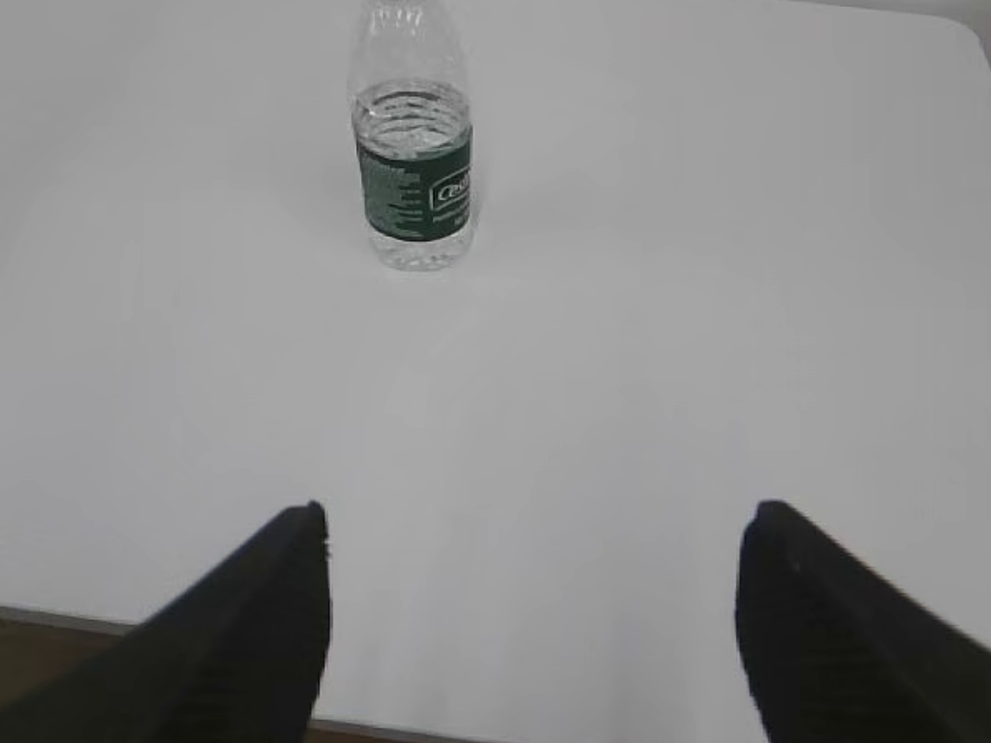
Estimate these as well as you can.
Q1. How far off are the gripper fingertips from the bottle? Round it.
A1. 31 cm

